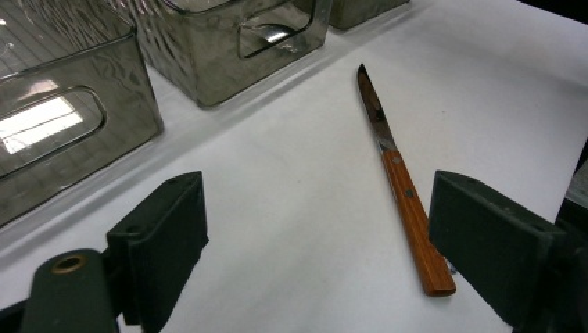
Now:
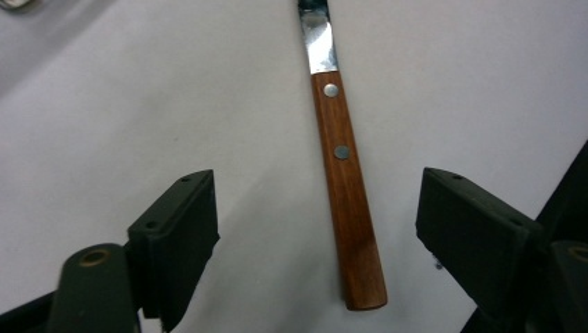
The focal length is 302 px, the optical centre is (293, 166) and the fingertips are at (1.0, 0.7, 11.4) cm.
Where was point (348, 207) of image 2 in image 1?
[419, 225]
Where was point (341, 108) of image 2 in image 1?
[404, 170]
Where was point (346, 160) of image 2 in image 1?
[411, 197]
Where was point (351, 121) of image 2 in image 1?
[410, 177]
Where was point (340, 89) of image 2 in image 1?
[401, 160]
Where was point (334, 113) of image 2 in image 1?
[400, 171]
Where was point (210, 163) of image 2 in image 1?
[321, 197]
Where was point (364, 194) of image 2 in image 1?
[426, 217]
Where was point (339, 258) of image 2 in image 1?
[413, 256]
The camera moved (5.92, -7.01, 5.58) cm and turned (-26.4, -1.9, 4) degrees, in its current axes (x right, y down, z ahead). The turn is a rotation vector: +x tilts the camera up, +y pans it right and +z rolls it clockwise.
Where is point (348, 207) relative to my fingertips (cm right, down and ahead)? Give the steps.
In image 1: (419, 225)
Lens distortion: small
Without the rotation = (419, 225) rotated by (26.4, 1.9, -4) degrees = (433, 73)
Disparity in y = 73 − 207 = -134 px
Pixels from centre = 73 − 166 = -93 px
Depth = (focal length × move down − pixels from centre × move ahead) / disparity = (302 × (-7.01) − (-93) × 5.58) / (-134) = (-2117.02 − (-518.94)) / (-134) = -1598.08 / (-134) = 11.9 cm
Right of the camera = (x − centre x) × depth / focal length = (348 − 293) × 11.9 / 302 = 2.2 cm
Down from the camera = (y − centre y) × depth / focal length = (207 − 166) × 11.9 / 302 = 1.6 cm
Offset = (right, down, depth) − fingertips = (2.2, 1.6, 11.9) − (1.0, 0.7, 11.4) = (1.2, 0.9, 0.5) cm
Between the fingers? yes
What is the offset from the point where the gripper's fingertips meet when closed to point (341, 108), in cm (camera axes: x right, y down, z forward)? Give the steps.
In image 1: (404, 170)
Lens distortion: small
Without the rotation = (404, 170) rotated by (26.4, 1.9, -4) degrees = (424, 10)
Disparity in y = 10 − 108 = -98 px
Pixels from centre = 10 − 166 = -156 px
Depth = (focal length × move down − pixels from centre × move ahead) / disparity = (302 × (-7.01) − (-156) × 5.58) / (-98) = (-2117.02 − (-870.48)) / (-98) = -1246.54 / (-98) = 12.7 cm
Right of the camera = (x − centre x) × depth / focal length = (341 − 293) × 12.7 / 302 = 2.0 cm
Down from the camera = (y − centre y) × depth / focal length = (108 − 166) × 12.7 / 302 = -2.4 cm
Offset = (right, down, depth) − fingertips = (2.0, -2.4, 12.7) − (1.0, 0.7, 11.4) = (1.0, -3.1, 1.3) cm
Between the fingers? no
